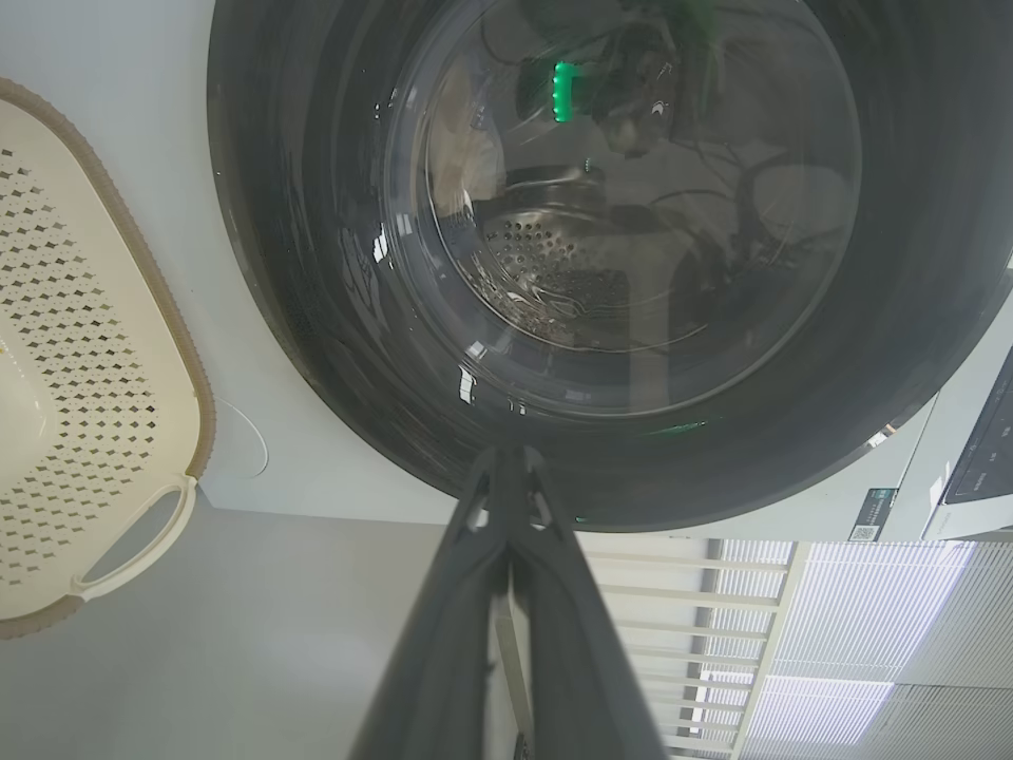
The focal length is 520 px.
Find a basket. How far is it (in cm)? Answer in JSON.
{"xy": [33, 407], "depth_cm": 40.3}
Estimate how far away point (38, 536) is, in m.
0.34
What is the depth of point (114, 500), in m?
0.37
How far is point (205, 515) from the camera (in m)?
0.56
